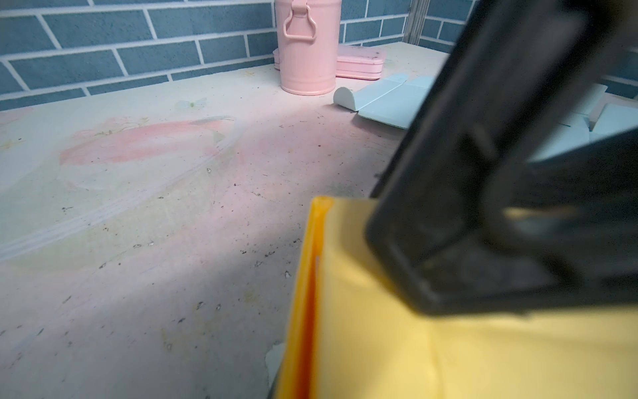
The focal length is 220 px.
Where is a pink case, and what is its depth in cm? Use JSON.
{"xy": [360, 61], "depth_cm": 38.2}
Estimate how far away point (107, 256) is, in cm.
15.5
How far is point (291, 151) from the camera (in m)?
0.244
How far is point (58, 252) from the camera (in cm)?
15.6
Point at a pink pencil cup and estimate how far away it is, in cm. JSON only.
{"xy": [309, 20], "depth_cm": 28.5}
